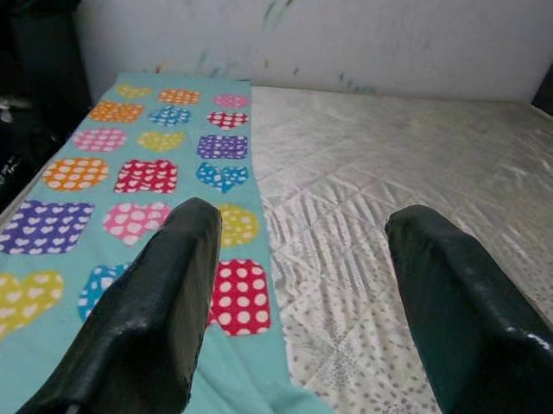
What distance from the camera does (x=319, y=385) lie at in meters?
0.462

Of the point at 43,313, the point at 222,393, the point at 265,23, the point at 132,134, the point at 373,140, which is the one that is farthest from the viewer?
the point at 265,23

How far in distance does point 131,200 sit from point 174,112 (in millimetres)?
464

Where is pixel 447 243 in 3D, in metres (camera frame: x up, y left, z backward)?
(-0.009, -0.037, -0.075)

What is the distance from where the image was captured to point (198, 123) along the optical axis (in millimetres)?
1056

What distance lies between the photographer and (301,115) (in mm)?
1208

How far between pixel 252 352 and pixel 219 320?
0.236 ft

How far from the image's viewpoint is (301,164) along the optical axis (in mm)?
933

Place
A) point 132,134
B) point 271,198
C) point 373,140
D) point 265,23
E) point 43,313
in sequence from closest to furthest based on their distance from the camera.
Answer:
point 43,313, point 271,198, point 132,134, point 373,140, point 265,23

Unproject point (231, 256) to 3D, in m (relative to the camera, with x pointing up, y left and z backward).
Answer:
(-0.100, 0.086, -0.630)

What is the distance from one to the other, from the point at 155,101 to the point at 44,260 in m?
0.717

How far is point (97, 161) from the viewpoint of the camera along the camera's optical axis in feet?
2.727

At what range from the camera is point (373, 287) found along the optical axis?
0.610 m

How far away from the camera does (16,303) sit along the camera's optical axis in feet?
1.671

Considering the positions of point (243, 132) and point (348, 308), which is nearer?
point (348, 308)

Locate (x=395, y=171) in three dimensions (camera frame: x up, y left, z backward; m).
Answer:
(0.085, -0.322, -0.952)

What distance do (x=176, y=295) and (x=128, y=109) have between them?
1.148 meters

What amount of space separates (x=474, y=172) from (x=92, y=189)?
3.285 feet

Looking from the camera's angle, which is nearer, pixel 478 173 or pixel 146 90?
pixel 478 173

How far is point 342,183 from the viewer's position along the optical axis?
0.876 meters

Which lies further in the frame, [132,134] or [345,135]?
[345,135]

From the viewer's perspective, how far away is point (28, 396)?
412mm

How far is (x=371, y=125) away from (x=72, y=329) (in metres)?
1.047
